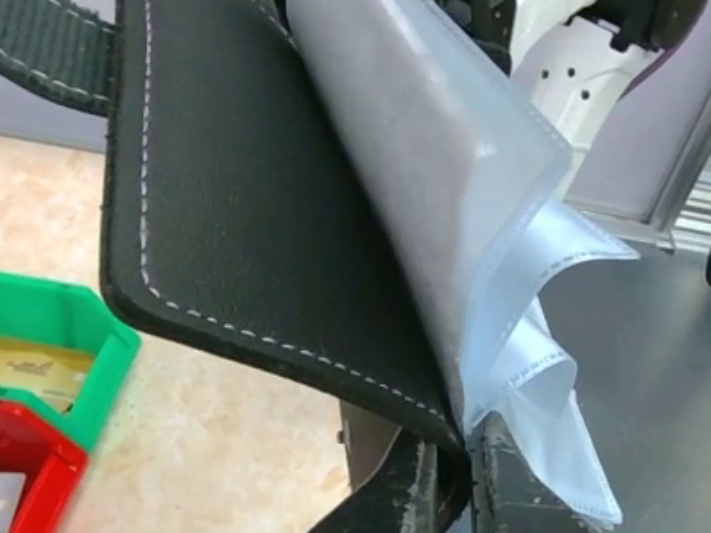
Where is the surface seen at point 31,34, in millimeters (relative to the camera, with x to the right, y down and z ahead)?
(-46, -33, 122)

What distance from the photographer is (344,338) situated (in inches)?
4.50

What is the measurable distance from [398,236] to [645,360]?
0.708m

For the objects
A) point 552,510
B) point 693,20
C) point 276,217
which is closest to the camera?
point 552,510

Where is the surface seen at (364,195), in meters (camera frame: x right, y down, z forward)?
(0.002, -0.013, 0.143)

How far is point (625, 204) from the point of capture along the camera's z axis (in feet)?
3.118

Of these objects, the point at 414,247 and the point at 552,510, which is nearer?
the point at 552,510

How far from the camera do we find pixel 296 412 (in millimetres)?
676

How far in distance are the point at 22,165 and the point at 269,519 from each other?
502 millimetres

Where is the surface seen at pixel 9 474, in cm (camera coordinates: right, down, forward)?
(-24.3, 14.9, 57.1)

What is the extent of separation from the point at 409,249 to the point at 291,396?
572mm

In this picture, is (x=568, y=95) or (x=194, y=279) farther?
(x=568, y=95)

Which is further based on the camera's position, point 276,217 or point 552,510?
point 276,217

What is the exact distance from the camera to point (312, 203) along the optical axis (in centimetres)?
13.0

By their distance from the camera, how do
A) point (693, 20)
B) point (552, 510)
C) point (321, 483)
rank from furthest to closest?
point (321, 483) > point (693, 20) > point (552, 510)

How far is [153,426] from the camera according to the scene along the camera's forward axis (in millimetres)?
646

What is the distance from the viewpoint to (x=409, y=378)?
120 mm

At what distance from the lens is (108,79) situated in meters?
0.126

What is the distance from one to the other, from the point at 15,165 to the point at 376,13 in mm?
833

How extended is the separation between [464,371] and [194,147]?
5.3 cm

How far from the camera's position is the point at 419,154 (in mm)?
126

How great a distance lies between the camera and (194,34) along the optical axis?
0.134 metres

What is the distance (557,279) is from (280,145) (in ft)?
2.486
